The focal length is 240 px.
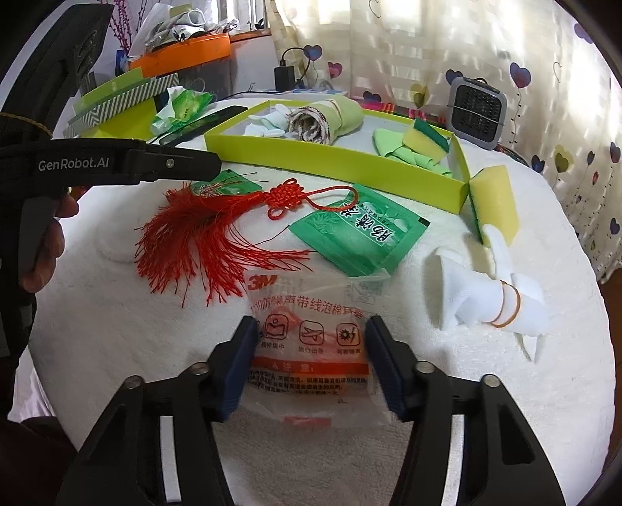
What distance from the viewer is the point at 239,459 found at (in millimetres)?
79

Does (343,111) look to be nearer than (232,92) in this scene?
Yes

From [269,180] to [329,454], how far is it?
0.710 ft

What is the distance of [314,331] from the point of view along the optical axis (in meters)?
0.107

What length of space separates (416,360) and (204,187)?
0.218 metres

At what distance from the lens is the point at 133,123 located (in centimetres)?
33.1

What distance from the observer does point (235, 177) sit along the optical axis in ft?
0.718

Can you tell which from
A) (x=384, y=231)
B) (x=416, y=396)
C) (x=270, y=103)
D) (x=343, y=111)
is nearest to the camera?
(x=416, y=396)

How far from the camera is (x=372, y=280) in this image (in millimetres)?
141

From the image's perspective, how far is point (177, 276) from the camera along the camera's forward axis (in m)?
0.144

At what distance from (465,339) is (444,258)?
51 mm

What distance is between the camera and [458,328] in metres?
0.119

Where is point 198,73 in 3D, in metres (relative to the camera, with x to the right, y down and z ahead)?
(-0.291, -0.497, 0.436)

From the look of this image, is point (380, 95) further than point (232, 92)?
No

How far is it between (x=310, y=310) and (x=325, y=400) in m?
0.044

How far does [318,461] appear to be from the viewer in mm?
79

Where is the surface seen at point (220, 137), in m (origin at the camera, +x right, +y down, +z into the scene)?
(-0.095, -0.133, 0.219)
